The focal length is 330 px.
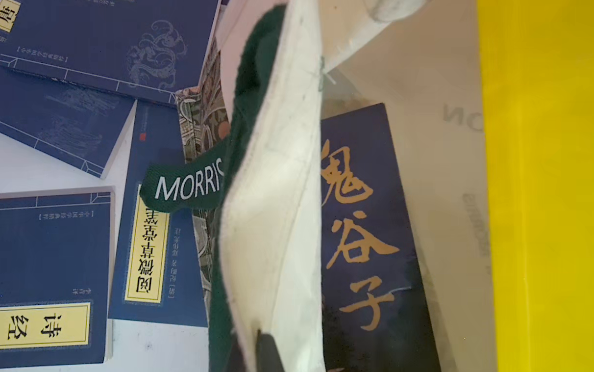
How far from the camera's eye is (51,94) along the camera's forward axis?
0.901ft

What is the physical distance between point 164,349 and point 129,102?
0.206 metres

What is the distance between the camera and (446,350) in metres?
0.241

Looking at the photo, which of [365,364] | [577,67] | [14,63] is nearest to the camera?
[577,67]

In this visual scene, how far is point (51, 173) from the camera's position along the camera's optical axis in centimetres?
27.2

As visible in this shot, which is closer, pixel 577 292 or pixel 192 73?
pixel 577 292

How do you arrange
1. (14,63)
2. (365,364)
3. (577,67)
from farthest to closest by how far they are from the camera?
(14,63) → (365,364) → (577,67)

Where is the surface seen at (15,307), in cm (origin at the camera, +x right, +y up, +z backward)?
(-24.3, -9.8, -25.4)

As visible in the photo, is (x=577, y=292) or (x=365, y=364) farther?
(x=365, y=364)

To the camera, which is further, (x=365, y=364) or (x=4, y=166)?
(x=4, y=166)

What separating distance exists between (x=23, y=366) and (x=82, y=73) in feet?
0.792

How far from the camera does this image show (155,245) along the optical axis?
10.76 inches

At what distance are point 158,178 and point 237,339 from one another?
0.214 meters

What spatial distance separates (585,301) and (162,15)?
0.325 m

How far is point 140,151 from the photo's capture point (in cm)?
27.8

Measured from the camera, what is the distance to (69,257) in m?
0.264

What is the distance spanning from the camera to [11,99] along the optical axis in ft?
0.885

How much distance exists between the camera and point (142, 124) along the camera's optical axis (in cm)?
28.2

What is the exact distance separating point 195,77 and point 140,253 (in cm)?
15.4

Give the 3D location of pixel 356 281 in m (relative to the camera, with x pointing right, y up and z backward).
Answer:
(0.040, -0.063, -0.249)

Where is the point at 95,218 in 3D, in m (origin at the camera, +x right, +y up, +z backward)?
(-0.180, -0.027, -0.271)

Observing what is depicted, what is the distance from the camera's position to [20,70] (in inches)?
10.47

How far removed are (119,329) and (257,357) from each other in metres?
0.243
